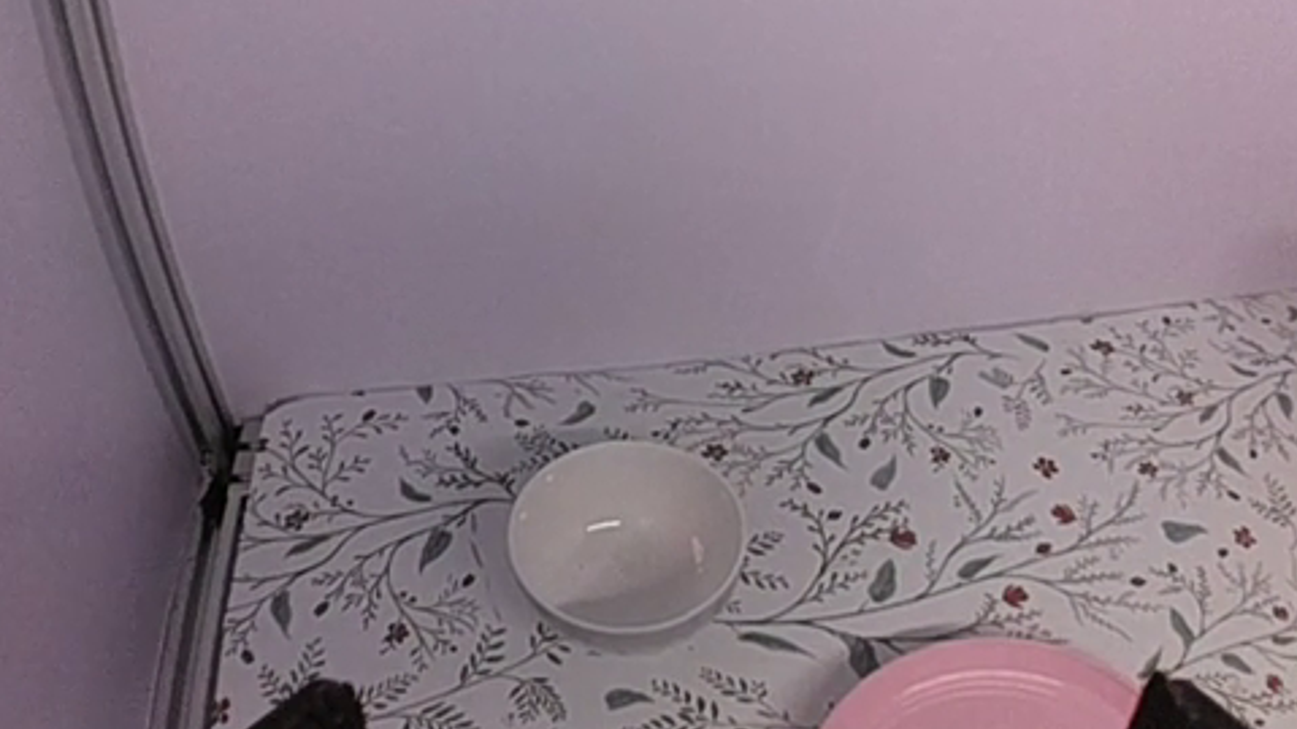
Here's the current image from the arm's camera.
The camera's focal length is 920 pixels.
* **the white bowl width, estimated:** 11.4 centimetres
